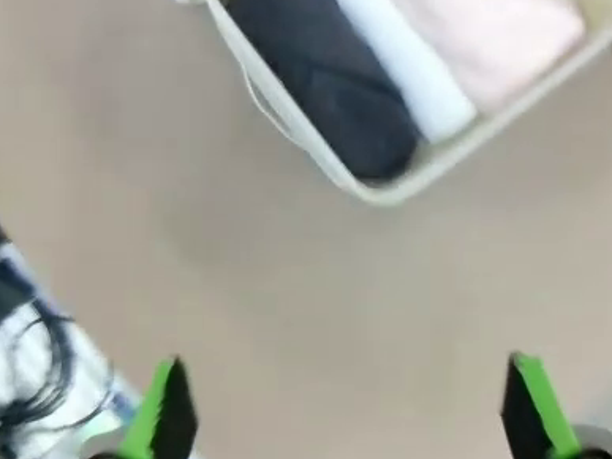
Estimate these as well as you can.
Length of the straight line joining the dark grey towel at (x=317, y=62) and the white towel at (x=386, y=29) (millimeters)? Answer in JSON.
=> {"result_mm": 60}
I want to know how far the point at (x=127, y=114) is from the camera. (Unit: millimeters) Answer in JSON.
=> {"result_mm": 502}
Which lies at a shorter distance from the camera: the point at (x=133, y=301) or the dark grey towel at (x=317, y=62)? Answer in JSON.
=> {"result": "dark grey towel at (x=317, y=62)"}
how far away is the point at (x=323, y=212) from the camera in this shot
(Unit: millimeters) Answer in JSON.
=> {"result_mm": 527}
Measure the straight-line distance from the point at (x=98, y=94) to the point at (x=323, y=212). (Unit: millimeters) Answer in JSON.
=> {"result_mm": 236}
